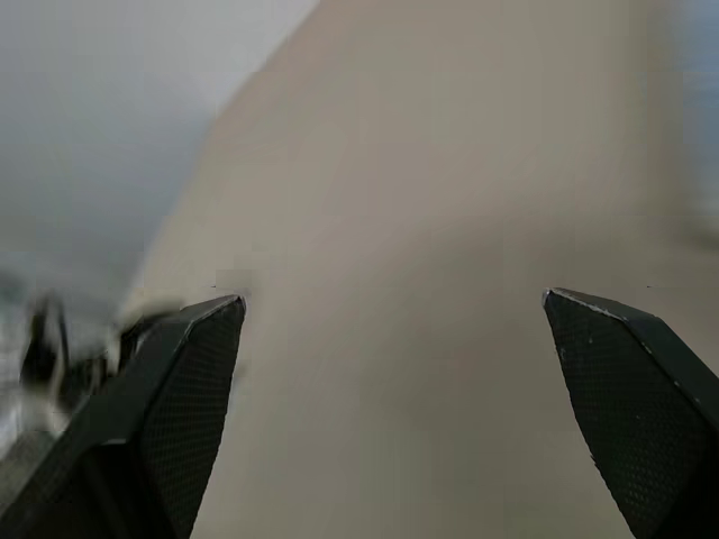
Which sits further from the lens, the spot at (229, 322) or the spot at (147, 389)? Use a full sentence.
Of the spot at (147, 389) and the spot at (229, 322), the camera is farther from the spot at (229, 322).
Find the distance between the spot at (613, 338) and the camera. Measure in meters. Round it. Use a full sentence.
In this image, the depth of the spot at (613, 338) is roughly 0.07 meters.
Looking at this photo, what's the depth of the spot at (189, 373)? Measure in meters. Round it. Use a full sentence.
The z-distance from the camera to the spot at (189, 373) is 0.07 meters.
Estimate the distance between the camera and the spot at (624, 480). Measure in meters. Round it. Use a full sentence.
The estimated depth of the spot at (624, 480) from the camera is 0.07 meters.
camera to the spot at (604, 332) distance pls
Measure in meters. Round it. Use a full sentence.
Looking through the camera, the spot at (604, 332) is about 0.08 meters away.
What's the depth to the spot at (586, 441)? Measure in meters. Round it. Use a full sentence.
Seen from the camera, the spot at (586, 441) lies at a depth of 0.08 meters.
